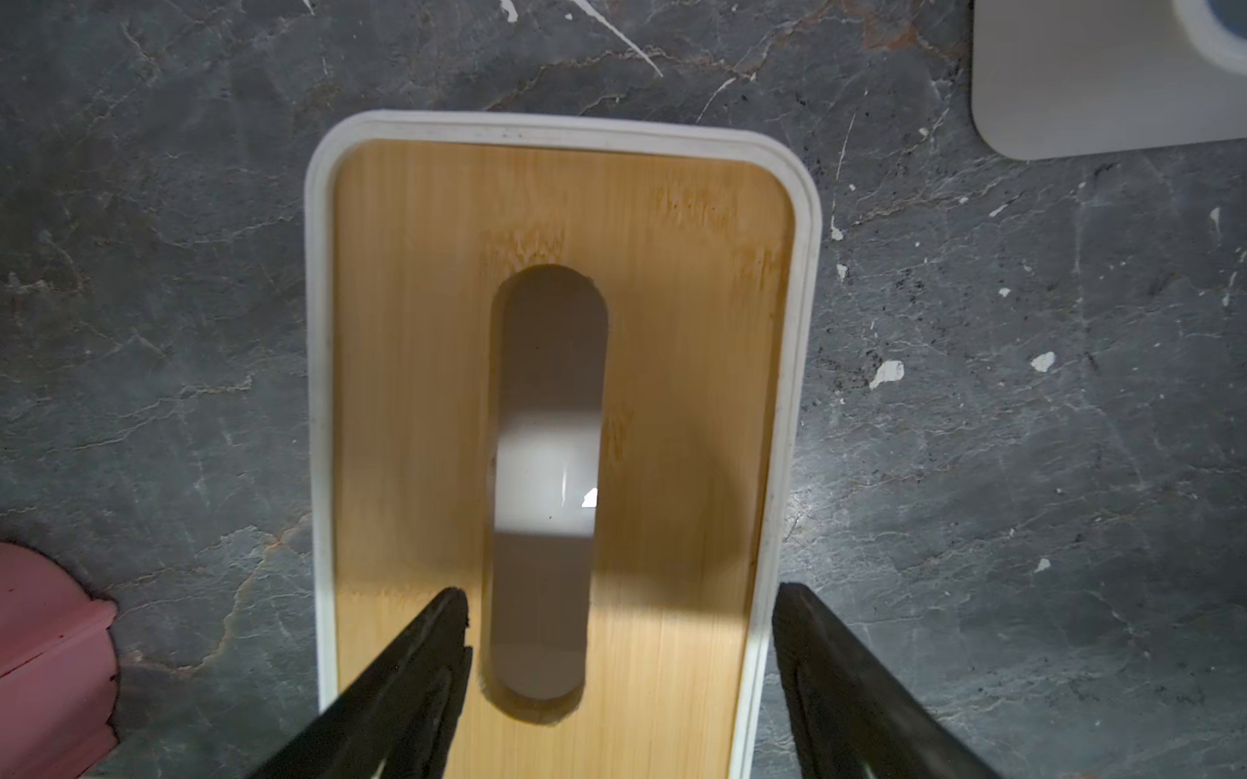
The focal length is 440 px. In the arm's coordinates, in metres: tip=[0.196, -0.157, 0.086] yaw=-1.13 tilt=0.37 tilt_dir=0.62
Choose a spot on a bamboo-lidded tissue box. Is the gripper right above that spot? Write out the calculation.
Bamboo-lidded tissue box: at (474, 352)
Where the gripper would land: (634, 493)
Gap right in the picture ≈ -0.033 m
Gap up in the picture ≈ 0.054 m
Picture right, in the arm's axes = (cos(yaw), sin(yaw)) = (cos(-1.13), sin(-1.13)) = (0.427, -0.904)
Picture up, in the arm's axes = (-sin(yaw), cos(yaw)) = (0.904, 0.427)
Move = gap right × picture right + gap up × picture up = -0.033 × (0.427, -0.904) + 0.054 × (0.904, 0.427) = (0.035, 0.053) m
New position = tip + move = (0.196, -0.157) + (0.035, 0.053) = (0.231, -0.104) m
Distance to move = √(0.035² + 0.053²) = 0.064 m
Lined up (within 0.02 m)? 0.064 ≥ 0.02, so no
